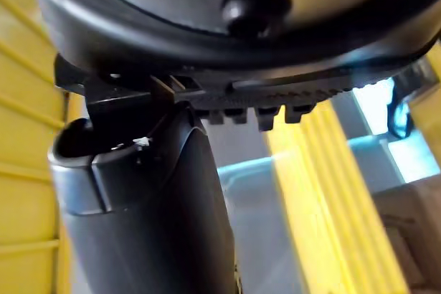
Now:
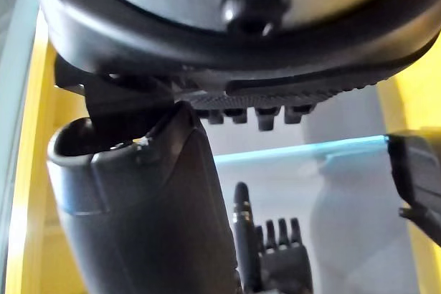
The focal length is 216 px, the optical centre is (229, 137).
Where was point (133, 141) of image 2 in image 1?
on the gripper
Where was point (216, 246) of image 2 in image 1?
on the gripper
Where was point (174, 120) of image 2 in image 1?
on the gripper
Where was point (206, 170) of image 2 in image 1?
on the gripper
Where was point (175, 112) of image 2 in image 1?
on the gripper
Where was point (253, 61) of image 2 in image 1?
on the gripper
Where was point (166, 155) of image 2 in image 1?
on the gripper
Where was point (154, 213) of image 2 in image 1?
on the gripper
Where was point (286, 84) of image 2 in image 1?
on the gripper
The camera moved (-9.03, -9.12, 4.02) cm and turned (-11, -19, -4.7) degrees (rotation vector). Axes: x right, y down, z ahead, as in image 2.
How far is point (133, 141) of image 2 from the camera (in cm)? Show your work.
Same point in image 1: it moves with the camera, so can't triangulate
Depth by eye ≈ 6.0 cm
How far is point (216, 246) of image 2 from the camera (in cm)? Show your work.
Same point in image 1: it moves with the camera, so can't triangulate
Depth by eye ≈ 8.1 cm
